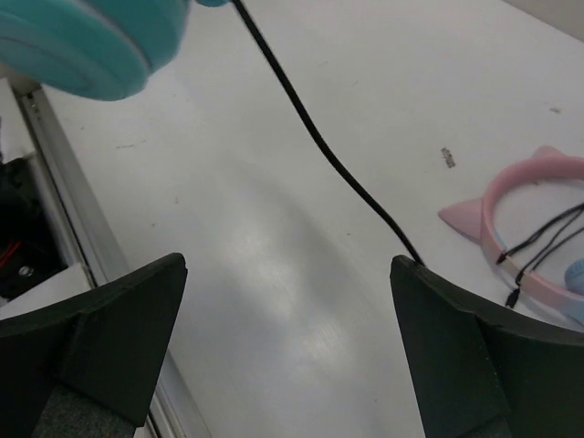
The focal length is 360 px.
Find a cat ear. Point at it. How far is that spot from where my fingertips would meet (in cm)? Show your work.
Where the fingertips would meet: pixel (285, 262), depth ≈ 14.9 cm
Cat ear: pixel (463, 214), depth ≈ 38.4 cm
Forward = object depth − fingertip depth = 38.4 − 14.9 = 23.5 cm
Right of the fingertips ≈ 18.1 cm
Down from the fingertips ≈ -2.1 cm
Distance = √(forward² + right² + down²) = √(23.5² + 18.1² + (-2.1)²) = 29.7 cm
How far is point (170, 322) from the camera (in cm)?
13.3
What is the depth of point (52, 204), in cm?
44.4
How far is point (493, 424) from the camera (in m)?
0.072
